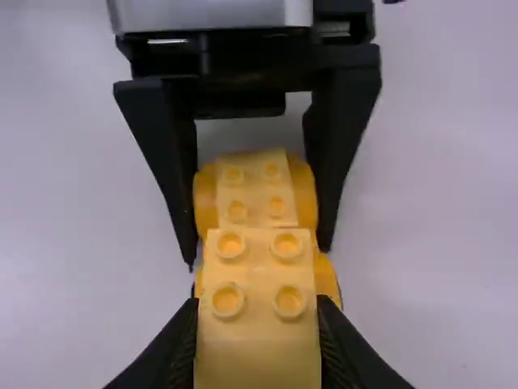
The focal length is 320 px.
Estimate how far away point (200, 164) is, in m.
0.191
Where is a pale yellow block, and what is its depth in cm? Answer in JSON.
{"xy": [257, 322], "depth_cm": 8.1}
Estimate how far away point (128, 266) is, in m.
0.162
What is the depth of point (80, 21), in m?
0.261
